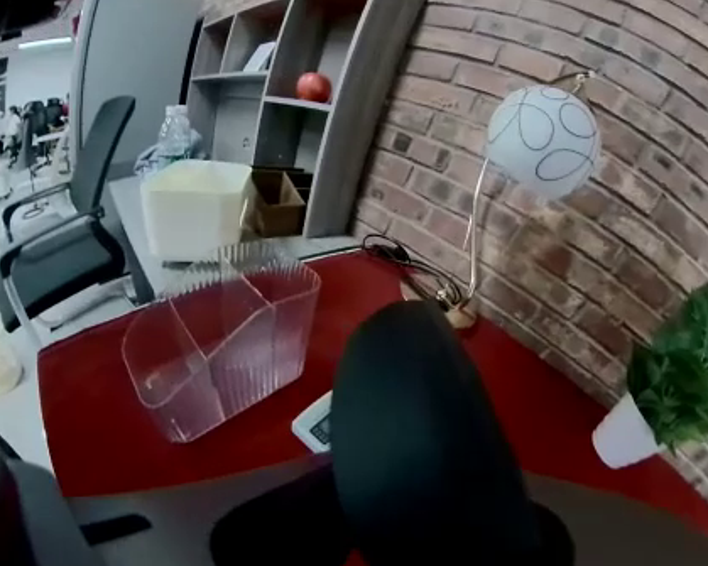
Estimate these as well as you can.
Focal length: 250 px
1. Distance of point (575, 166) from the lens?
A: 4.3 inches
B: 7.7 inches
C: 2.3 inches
B
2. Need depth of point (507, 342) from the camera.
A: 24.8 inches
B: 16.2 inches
B
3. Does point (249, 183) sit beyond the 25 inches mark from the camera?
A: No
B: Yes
A
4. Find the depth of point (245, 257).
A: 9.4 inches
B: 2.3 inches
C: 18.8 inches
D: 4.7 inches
A
